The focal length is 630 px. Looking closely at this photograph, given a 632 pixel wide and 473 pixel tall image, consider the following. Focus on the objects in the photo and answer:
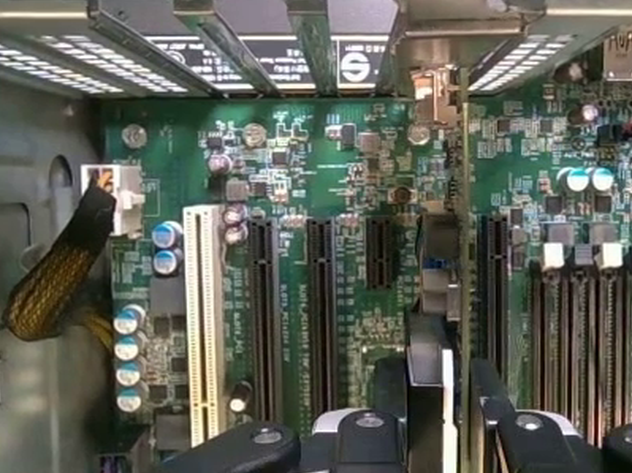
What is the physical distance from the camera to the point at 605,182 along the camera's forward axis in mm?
211

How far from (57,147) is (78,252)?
6.1 cm

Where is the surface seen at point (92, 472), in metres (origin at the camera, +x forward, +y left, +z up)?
(0.233, 0.078, -0.084)

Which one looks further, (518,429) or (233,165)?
(233,165)

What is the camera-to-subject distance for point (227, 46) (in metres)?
0.145

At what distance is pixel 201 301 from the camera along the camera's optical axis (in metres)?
0.217

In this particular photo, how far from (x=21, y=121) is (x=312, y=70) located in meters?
0.085

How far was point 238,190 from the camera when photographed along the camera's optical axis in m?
0.224

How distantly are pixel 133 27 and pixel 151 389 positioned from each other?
14.2 cm

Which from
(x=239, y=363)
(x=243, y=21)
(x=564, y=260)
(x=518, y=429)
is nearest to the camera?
(x=518, y=429)

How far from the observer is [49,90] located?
0.647 ft

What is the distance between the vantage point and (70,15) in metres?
0.114

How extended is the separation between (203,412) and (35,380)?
5.4 cm

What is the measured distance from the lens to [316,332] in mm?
225

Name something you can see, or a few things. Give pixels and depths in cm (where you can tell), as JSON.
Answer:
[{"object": "motherboard", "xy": [358, 162], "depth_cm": 22.3}, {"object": "gpu", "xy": [431, 374]}]

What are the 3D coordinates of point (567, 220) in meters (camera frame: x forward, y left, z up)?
(0.220, -0.092, 0.006)

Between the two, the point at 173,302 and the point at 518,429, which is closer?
the point at 518,429

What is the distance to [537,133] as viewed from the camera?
21.8 centimetres
